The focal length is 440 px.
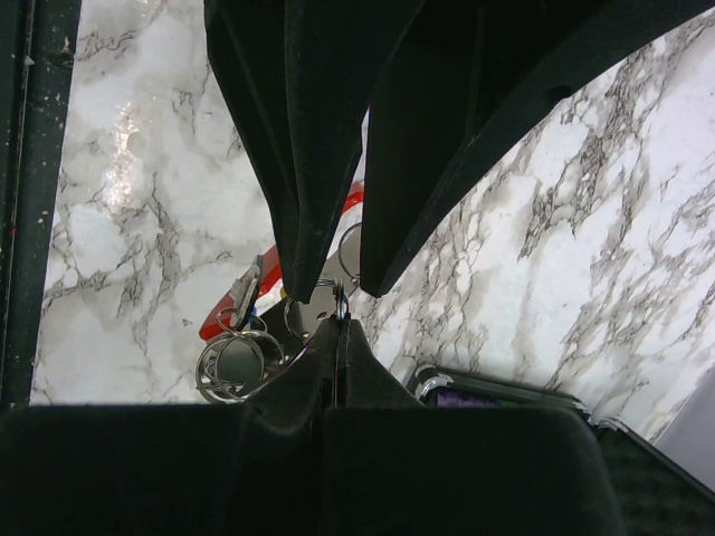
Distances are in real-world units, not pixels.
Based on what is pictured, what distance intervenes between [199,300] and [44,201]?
0.432 ft

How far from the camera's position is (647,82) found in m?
0.36

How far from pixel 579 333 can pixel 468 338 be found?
126 mm

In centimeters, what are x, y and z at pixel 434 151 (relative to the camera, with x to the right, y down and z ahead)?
(1.8, -2.9, 10.8)

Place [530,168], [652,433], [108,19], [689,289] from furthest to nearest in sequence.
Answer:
1. [652,433]
2. [689,289]
3. [530,168]
4. [108,19]

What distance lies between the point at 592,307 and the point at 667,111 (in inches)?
7.59

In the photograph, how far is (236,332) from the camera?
0.476 feet

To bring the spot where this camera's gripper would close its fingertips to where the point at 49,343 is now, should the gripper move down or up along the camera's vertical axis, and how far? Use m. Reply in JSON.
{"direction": "down", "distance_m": 0.040}

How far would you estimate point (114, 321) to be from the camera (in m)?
0.36

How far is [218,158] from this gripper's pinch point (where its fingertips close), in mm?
223

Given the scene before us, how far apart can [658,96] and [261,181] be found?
38.6 centimetres

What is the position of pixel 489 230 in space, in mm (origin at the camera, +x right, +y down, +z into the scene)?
(115, -35, 389)

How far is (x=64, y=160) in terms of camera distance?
0.30 meters

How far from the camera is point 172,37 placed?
285 mm

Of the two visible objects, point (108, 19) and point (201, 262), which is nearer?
point (108, 19)

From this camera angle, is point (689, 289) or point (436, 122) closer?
point (436, 122)

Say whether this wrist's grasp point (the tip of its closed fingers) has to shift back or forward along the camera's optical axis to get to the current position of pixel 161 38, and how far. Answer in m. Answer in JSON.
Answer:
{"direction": "forward", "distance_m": 0.135}

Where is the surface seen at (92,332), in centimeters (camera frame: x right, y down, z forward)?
(-22.1, 5.1, 35.8)

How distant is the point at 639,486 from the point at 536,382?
0.14 meters

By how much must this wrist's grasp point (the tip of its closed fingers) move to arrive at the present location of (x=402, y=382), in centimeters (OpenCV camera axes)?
(4.9, 9.3, 29.3)

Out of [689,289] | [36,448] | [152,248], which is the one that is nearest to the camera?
[36,448]

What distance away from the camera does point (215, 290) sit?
0.36 m

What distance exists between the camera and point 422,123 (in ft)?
0.37

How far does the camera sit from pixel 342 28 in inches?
2.55

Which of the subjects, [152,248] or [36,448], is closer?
[36,448]

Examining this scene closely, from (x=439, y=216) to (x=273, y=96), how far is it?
2.06 inches

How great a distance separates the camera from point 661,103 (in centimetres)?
36.9
